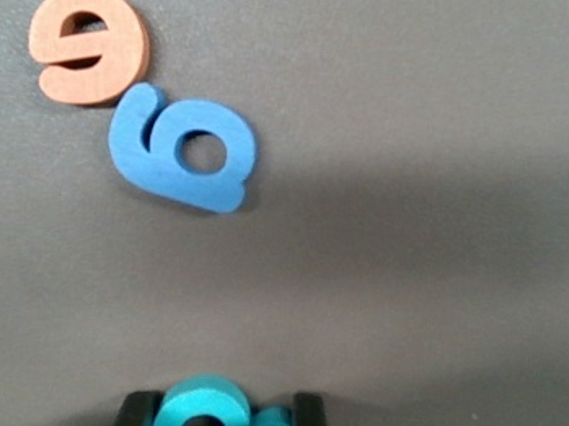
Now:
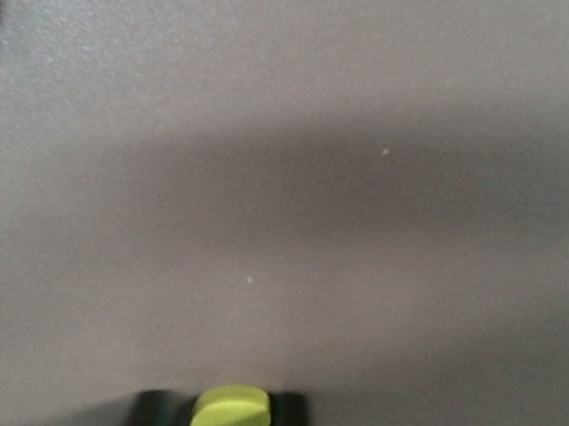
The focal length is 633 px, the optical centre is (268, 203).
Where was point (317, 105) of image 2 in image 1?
[549, 254]
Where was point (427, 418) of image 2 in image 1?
out of view
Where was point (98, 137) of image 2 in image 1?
[345, 280]
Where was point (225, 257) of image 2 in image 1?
[456, 392]
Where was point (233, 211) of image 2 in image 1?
[466, 349]
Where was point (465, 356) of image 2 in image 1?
out of view
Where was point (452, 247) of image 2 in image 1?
out of view
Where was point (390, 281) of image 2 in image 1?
out of view
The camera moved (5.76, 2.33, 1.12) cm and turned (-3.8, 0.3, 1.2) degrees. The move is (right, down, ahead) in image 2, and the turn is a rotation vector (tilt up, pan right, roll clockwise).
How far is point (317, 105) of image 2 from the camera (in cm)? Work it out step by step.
Match in image 1: (549, 254)
Lens distortion: small
With the camera's turn undone = (549, 254) rotated by (3.8, -0.3, -1.2) degrees = (545, 206)
Disparity in x = 545 - 317 = 228 px
Pixels from centre = 545 - 268 = 277 px
Depth = (focal length × move right - pixels from centre × move ahead) / disparity = (633 × 5.76 - 277 × 1.12) / 228 = (3646.08 - 310.24) / 228 = 3335.84 / 228 = 14.6 cm
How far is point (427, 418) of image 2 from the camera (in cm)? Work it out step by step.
Match in image 1: out of view, so can't triangulate
Depth ≈ 15.9 cm
